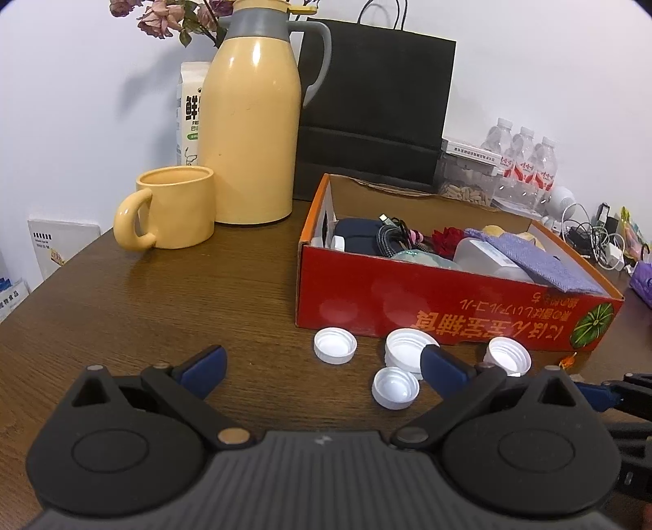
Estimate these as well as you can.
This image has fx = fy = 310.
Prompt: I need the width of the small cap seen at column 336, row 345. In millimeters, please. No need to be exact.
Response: 30

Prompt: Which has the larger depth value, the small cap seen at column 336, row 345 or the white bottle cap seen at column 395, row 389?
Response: small cap

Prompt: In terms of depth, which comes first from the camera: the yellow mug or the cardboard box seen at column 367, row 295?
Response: cardboard box

